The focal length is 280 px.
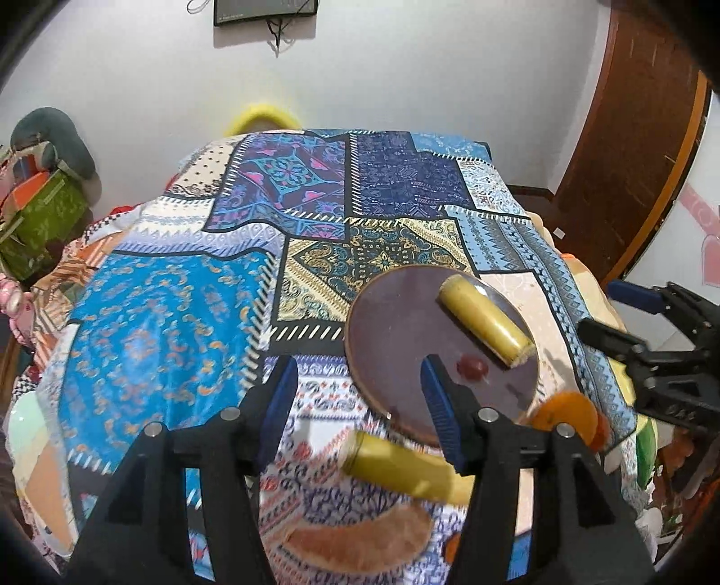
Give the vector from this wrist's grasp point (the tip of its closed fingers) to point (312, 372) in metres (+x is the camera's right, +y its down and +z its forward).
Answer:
(-0.040, 0.033, 0.089)

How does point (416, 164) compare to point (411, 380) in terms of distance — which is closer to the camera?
point (411, 380)

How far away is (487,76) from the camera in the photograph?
101.2cm

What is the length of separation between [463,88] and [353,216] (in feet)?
4.15

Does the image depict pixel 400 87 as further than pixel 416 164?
Yes

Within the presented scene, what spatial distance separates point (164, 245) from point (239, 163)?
0.18 m

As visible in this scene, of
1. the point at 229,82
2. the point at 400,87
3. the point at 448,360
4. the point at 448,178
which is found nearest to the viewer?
the point at 448,360

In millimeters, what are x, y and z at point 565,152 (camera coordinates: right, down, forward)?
(1556, -1046, 1485)

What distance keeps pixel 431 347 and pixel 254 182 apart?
308mm

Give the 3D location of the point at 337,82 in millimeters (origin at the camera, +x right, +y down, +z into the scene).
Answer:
(-101, -890, 942)

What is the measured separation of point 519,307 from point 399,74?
1.20 meters

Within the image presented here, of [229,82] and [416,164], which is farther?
[229,82]

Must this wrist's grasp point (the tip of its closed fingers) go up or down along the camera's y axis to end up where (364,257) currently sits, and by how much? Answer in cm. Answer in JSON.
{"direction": "up", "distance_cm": 7.4}

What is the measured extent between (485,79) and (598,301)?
4.452 ft

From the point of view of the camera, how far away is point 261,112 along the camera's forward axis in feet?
3.07

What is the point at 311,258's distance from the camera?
31.2cm

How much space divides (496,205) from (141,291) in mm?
538

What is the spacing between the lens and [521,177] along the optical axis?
5.400 feet

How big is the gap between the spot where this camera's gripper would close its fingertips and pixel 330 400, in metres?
0.10

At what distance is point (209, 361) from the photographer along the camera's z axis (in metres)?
0.21

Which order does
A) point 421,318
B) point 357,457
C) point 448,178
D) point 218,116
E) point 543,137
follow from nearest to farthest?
1. point 357,457
2. point 421,318
3. point 448,178
4. point 218,116
5. point 543,137

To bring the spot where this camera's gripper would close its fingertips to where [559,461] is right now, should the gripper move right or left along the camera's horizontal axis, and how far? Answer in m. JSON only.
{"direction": "right", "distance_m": 0.053}

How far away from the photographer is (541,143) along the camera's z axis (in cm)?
142.3

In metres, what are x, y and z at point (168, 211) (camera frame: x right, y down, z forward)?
(-0.275, -0.113, 0.315)

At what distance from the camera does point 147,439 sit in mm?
53

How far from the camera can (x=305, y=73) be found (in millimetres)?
870

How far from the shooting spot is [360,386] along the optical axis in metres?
0.20
